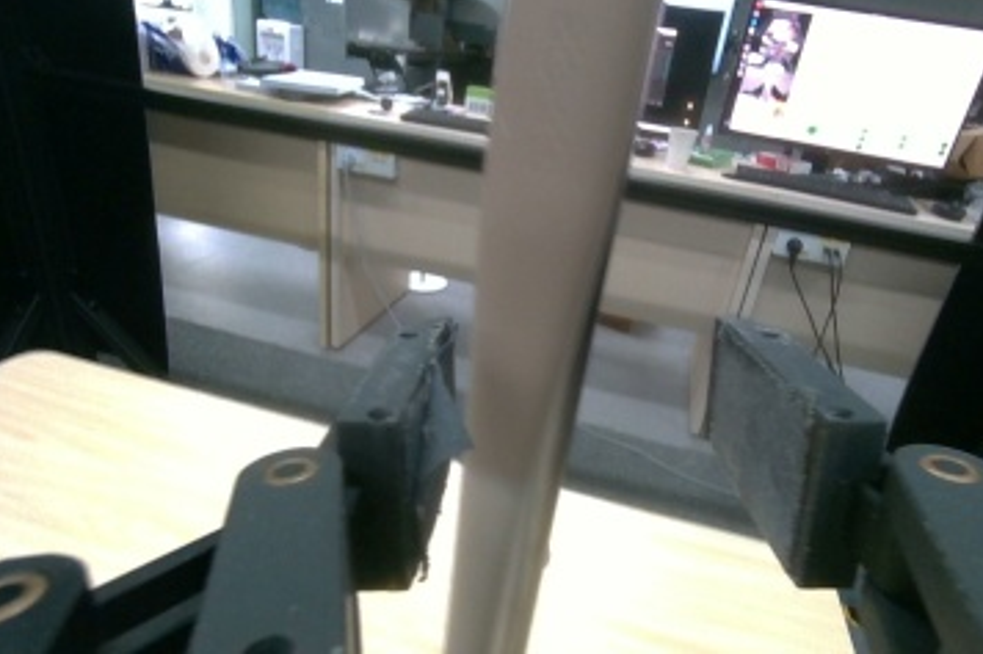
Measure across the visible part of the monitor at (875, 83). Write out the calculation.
Actual span ≈ 58.8 cm
Edge pixels: (738, 58), (969, 101)
Span in pixels = √((969 − 738)² + (101 − 58)²) = 235 px
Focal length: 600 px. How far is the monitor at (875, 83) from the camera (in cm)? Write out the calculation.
Distance from the camera = focal length × actual span / span in pixels = 600 × 58.8 / 235 = 150.1 cm
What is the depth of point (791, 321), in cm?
147.6
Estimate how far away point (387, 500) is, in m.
0.071
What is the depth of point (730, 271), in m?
1.386
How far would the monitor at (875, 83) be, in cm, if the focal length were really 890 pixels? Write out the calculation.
Distance from the camera = focal length × actual span / span in pixels = 890 × 58.8 / 235 = 222.7 cm
